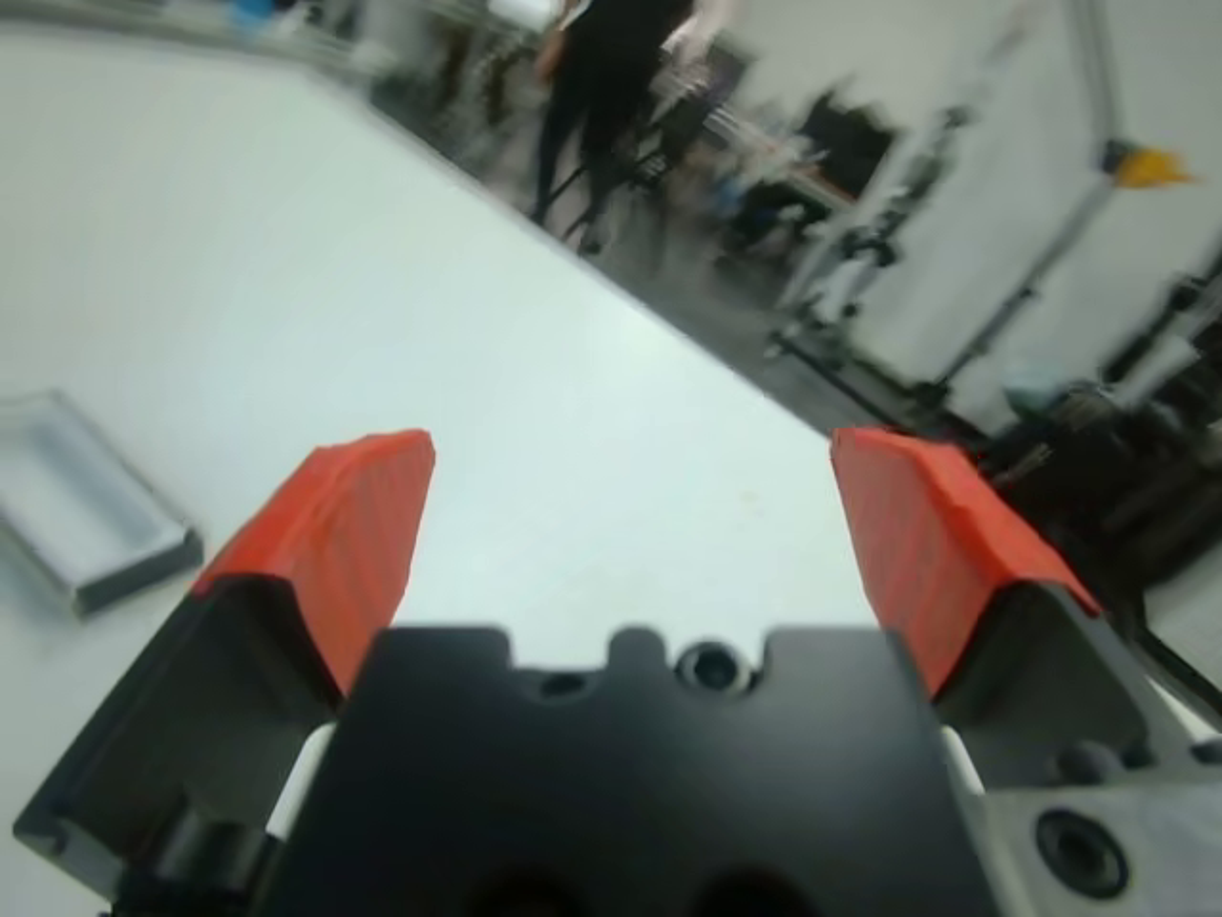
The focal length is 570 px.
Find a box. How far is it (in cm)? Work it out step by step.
Location: (86, 505)
Edges: (22, 559), (122, 460)
Span in the image = √((122 - 22)² + (559 - 460)²) = 141 px
True span ≈ 5.0 cm
Distance = focal length × true span / span in the image = 570 × 5.0 / 141 = 20.2 cm
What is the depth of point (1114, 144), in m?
1.70
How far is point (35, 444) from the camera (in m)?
0.23
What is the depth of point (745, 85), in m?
2.58
